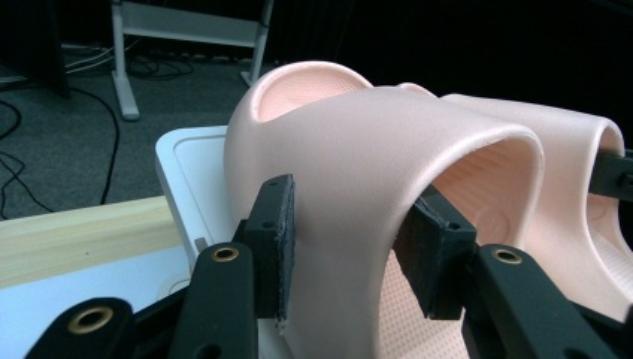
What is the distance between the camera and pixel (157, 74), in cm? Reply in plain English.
Pixel (157, 74) is at a depth of 184 centimeters.
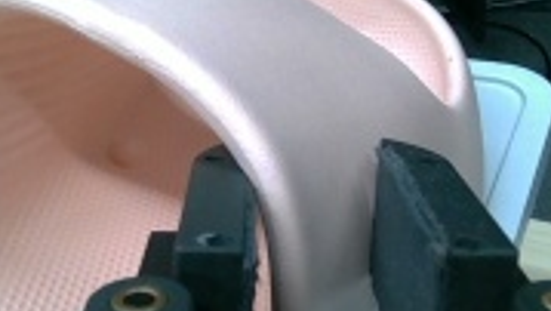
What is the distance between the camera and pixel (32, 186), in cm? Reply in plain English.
Pixel (32, 186) is at a depth of 17 centimeters.
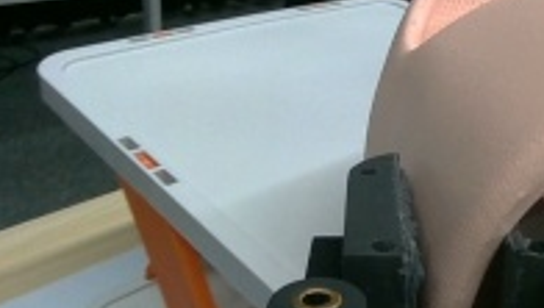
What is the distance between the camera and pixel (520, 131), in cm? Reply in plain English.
Pixel (520, 131) is at a depth of 8 centimeters.
